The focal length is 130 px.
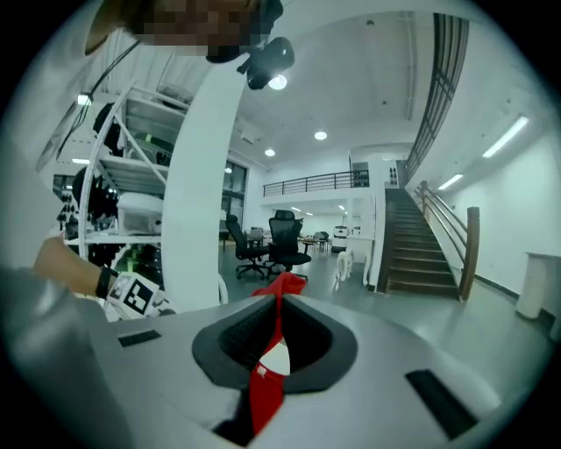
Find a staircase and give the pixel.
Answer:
(421, 255)

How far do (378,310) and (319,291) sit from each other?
0.703 m

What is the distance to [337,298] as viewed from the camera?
1.336 m

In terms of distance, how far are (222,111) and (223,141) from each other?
0.602ft

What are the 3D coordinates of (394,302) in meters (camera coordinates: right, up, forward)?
(1.315, -0.857, 1.121)

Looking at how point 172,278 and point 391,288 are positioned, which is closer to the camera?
point 172,278

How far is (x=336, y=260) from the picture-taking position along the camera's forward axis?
265.7 centimetres

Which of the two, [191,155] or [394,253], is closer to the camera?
[191,155]

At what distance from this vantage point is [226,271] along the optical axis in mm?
1884

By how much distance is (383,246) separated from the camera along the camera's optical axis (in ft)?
5.035

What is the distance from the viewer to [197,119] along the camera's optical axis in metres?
0.469

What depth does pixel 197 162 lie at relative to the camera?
516 mm

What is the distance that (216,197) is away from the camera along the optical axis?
612 millimetres

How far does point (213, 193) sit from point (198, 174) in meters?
0.116

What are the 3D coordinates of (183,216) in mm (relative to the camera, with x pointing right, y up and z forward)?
(-423, 56, 502)

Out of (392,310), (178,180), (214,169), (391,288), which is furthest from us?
(391,288)

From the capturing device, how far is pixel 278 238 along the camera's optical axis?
67.53 inches

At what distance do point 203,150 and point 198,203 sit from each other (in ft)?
0.844
